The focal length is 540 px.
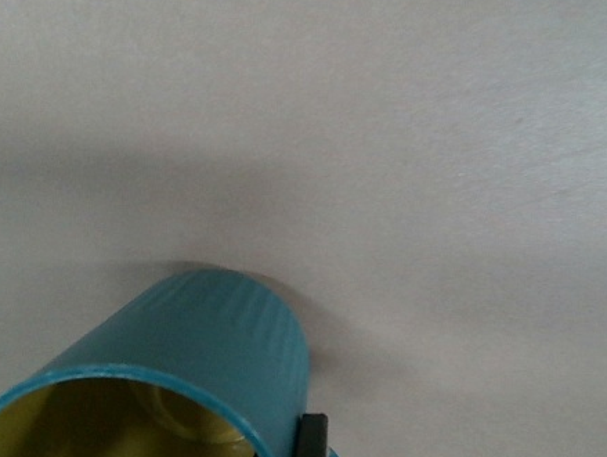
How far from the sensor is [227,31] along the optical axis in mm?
214

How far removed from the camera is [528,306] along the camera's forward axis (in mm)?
219

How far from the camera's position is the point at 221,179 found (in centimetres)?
22.2

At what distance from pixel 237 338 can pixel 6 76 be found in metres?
0.15

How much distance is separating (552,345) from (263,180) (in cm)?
14.0

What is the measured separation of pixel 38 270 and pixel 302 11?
0.15 m

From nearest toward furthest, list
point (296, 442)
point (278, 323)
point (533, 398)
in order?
point (296, 442) → point (278, 323) → point (533, 398)

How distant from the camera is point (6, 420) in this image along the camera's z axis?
0.15 m

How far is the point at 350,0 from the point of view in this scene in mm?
208

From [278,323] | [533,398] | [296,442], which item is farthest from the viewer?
[533,398]

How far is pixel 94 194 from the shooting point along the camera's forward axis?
22.7 centimetres

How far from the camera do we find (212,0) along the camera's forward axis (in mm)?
213

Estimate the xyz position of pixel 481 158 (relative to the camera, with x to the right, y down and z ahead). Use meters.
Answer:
(0.072, -0.028, 0.213)

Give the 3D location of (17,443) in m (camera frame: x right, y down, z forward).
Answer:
(-0.083, 0.062, 0.156)

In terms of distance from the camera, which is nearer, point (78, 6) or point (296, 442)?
point (296, 442)

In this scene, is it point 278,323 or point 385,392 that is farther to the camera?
point 385,392

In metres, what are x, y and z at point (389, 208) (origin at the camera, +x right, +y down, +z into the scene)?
(0.035, -0.008, 0.219)

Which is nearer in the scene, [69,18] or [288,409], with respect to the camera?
[288,409]

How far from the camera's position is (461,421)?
228 mm

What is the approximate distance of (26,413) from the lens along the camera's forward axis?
0.16 m

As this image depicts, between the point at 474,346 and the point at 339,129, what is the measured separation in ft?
0.35

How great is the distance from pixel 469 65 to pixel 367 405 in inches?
5.81

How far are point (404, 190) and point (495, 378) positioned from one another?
9.1 centimetres
